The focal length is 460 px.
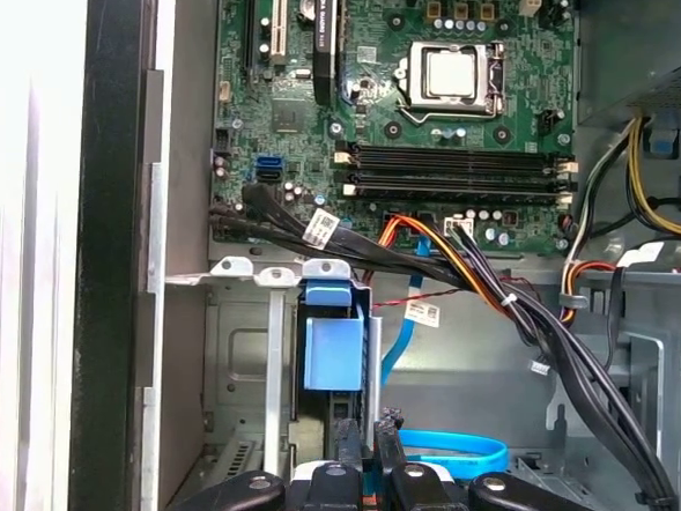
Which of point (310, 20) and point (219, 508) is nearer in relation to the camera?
point (219, 508)

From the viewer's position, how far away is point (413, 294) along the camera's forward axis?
0.883 feet

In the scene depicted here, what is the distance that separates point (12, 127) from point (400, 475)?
35.0 cm

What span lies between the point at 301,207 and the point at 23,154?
0.200m

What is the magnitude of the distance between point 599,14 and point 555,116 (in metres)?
0.073

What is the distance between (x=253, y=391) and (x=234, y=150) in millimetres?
164

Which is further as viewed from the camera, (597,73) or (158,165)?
(597,73)

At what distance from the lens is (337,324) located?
16.7cm

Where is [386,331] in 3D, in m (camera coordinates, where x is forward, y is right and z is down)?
(0.315, 0.032, 0.052)

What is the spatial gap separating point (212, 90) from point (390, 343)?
0.207m

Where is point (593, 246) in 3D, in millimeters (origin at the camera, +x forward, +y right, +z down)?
(326, 181, -6)

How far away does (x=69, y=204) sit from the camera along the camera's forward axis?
12.47 inches

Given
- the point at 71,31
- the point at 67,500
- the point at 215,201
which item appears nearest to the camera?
the point at 67,500

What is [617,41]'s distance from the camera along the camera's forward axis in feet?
0.934

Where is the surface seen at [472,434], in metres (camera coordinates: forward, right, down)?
(0.326, 0.094, 0.128)

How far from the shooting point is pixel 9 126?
31.7cm

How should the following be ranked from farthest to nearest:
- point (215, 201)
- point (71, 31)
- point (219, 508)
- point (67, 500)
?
1. point (71, 31)
2. point (215, 201)
3. point (67, 500)
4. point (219, 508)

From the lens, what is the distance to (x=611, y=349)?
0.785 feet

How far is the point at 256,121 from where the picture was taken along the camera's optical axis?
30.6cm

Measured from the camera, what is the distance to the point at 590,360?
23.3 centimetres

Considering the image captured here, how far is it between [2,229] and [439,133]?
0.310 m

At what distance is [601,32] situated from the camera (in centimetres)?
30.2
